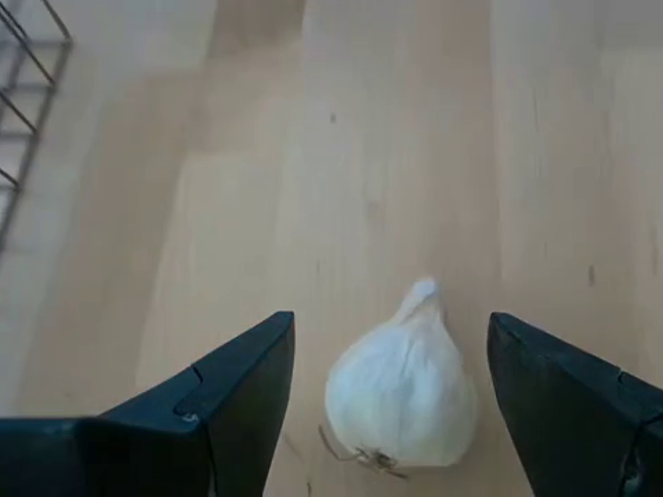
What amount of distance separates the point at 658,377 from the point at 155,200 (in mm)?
212

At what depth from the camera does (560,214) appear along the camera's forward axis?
0.571 feet

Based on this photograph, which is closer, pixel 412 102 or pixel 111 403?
pixel 111 403

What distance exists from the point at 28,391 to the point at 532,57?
25.9 cm

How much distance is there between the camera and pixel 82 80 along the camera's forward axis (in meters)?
0.236

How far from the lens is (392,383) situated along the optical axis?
0.437 ft

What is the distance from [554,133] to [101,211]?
0.203 meters

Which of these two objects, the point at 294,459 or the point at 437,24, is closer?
the point at 294,459

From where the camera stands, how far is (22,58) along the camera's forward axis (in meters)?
0.247

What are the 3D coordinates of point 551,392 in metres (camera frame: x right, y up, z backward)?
(0.038, -0.025, -0.075)

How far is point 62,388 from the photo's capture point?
182mm

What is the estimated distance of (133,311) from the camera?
0.618ft

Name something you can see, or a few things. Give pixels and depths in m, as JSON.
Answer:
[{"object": "whitish garlic bulb", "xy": [402, 395], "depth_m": 0.132}]

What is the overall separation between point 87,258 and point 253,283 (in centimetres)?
7.7

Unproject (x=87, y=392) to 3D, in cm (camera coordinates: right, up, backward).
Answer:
(-9.6, -5.7, -17.9)

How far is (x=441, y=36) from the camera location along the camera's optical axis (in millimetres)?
212

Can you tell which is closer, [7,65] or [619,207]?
[619,207]

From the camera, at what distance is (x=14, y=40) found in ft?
0.828
